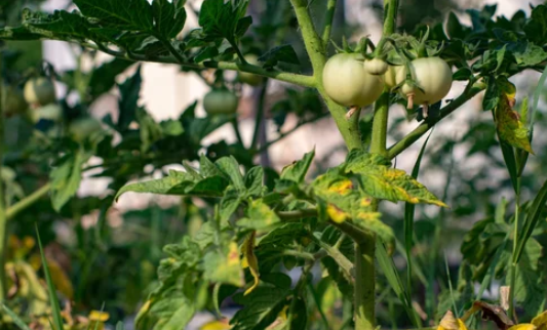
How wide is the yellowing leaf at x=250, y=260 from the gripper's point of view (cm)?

~1.3 centimetres

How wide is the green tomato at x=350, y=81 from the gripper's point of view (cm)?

~4.9 centimetres

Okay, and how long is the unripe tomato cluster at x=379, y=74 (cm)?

~10.4 centimetres

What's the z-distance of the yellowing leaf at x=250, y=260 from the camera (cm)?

~91.6 centimetres

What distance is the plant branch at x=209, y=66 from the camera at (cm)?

~108.2 centimetres

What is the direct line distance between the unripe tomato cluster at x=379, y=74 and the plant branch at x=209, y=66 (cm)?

~21.7 centimetres

